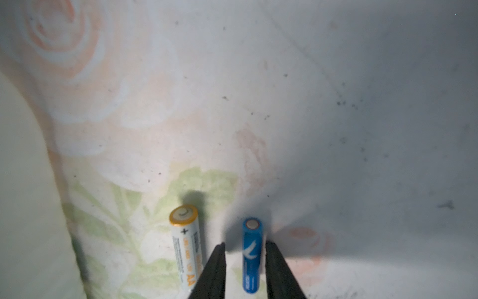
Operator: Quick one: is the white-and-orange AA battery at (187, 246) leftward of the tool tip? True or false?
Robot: true
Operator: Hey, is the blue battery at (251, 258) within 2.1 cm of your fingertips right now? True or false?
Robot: true
